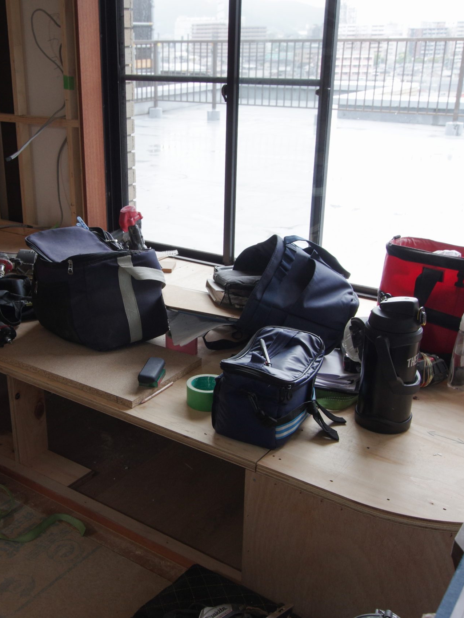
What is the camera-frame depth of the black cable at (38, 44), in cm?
277.3
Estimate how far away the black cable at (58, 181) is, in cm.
297.3
